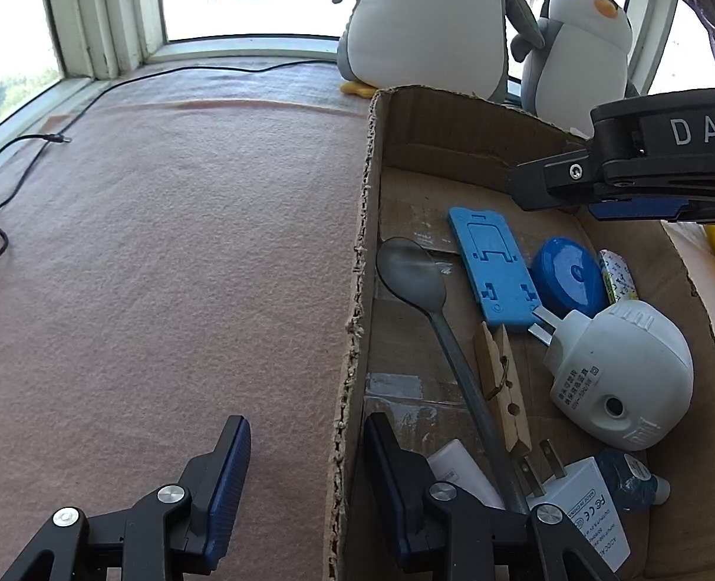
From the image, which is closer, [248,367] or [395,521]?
[395,521]

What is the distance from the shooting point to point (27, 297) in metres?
0.141

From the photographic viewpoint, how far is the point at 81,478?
0.096 metres

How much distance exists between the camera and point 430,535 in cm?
6.5

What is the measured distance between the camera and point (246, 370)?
138 millimetres

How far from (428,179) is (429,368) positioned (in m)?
0.136

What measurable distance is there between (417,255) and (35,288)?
0.211 m

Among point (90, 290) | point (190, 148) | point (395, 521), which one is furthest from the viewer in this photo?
point (190, 148)

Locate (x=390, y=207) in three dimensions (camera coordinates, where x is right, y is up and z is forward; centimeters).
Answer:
(1.9, 4.7, 20.3)

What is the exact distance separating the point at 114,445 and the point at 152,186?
167mm

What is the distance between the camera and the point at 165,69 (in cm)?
37.5

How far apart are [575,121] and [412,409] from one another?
0.382m

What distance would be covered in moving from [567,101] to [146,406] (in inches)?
17.83

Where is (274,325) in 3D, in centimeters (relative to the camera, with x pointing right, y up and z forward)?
(-3.6, -1.5, 15.3)

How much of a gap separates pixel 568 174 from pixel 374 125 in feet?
0.284

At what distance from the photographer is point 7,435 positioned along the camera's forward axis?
0.096 metres

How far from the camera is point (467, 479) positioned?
3.90 inches

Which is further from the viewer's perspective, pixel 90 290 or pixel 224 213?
pixel 224 213

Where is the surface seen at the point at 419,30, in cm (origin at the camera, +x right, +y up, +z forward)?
(6.6, 24.4, 27.4)

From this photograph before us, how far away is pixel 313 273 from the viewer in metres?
0.173

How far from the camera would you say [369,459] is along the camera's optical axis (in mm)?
97

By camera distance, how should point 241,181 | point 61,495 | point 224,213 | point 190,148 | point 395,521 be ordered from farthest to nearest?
point 190,148 > point 241,181 > point 224,213 > point 61,495 > point 395,521
